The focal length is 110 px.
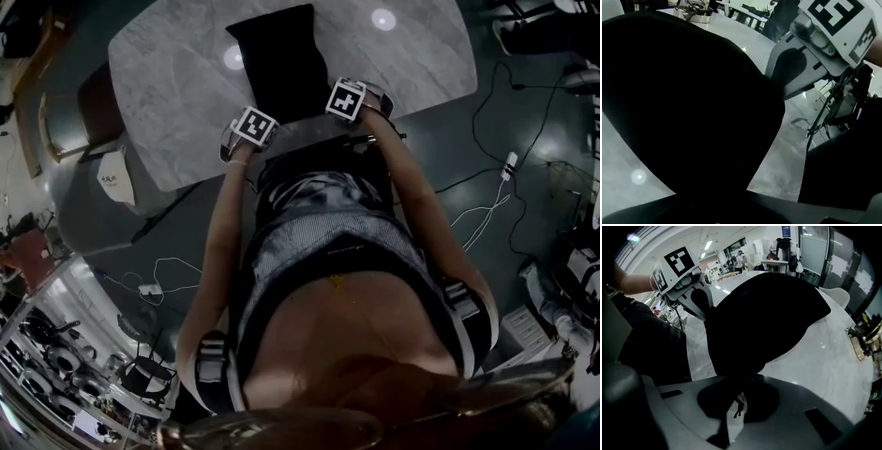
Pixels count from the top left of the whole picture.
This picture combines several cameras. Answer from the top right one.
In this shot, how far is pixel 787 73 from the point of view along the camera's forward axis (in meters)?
0.20

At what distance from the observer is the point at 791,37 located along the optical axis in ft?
0.55

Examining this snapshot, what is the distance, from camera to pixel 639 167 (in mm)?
72

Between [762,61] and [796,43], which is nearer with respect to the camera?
[796,43]

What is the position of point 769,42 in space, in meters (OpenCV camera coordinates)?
(0.149, -0.351, 0.561)

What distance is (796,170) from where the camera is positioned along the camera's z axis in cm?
16.0

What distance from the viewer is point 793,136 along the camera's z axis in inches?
7.87

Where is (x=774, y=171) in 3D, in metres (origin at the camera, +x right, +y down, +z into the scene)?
(0.047, 0.076, 0.141)

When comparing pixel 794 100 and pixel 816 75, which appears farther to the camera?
pixel 794 100

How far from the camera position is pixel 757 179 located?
124mm

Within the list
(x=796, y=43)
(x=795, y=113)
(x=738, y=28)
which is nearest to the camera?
(x=796, y=43)

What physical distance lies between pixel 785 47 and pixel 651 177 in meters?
0.24

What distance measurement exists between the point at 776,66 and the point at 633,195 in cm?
25.4

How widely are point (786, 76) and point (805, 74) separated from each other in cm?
4.1

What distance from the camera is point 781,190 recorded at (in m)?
0.13

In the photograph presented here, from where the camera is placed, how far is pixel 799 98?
11.92 inches

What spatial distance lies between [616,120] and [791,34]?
267 mm
